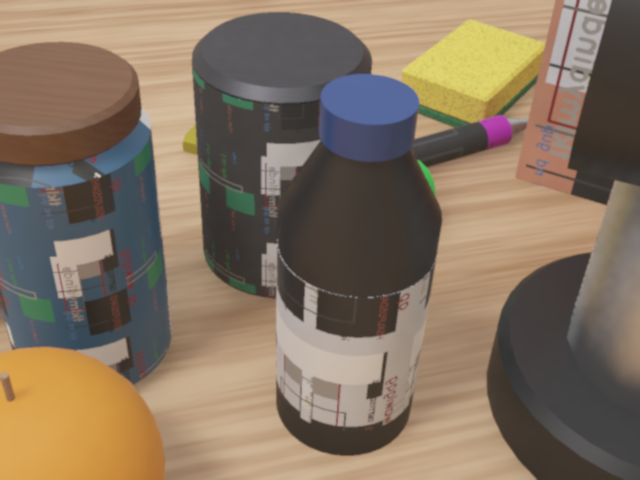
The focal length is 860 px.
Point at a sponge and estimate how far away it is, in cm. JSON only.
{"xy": [474, 74], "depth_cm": 51.0}
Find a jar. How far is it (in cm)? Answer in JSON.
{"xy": [80, 209], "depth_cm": 28.2}
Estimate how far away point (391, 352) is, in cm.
29.7
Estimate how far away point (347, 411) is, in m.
0.312
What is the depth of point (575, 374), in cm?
32.0
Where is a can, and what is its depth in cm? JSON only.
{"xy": [260, 130], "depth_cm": 33.3}
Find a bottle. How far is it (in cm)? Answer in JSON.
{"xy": [355, 271], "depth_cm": 26.9}
